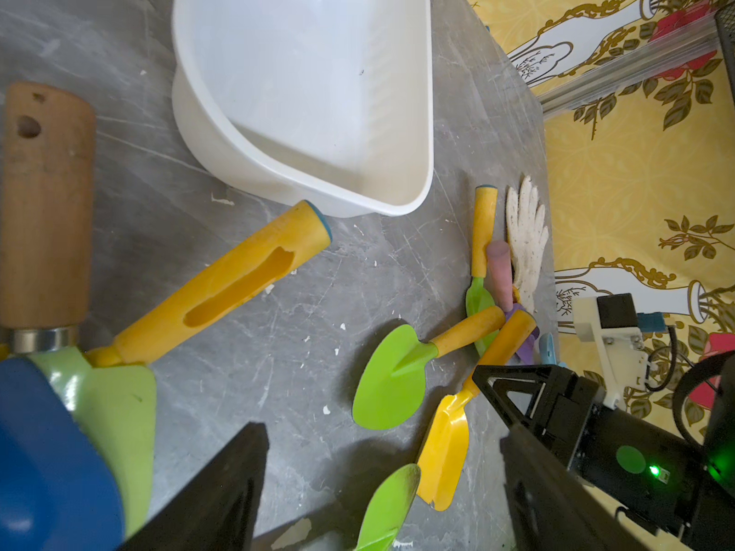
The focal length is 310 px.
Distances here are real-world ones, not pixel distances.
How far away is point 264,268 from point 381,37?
24.1 centimetres

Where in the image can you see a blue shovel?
[7,453]

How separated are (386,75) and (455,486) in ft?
1.185

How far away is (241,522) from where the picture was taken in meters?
0.084

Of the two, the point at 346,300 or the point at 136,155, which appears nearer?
the point at 136,155

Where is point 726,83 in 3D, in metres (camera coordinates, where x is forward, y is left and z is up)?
(0.492, -0.611, 0.306)

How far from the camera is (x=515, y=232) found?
46.4 centimetres

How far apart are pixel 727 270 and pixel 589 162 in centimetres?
28.9

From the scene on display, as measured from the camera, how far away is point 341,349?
236 mm

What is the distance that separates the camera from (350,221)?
0.823ft

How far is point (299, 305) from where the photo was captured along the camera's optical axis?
0.703ft

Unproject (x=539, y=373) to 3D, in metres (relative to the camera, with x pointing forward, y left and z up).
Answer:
(0.249, -0.141, -0.075)

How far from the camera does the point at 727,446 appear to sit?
0.510ft

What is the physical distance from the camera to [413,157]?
0.230 metres

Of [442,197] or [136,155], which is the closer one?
[136,155]

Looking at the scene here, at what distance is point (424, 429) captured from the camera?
0.962 feet

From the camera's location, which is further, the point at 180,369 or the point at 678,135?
the point at 678,135
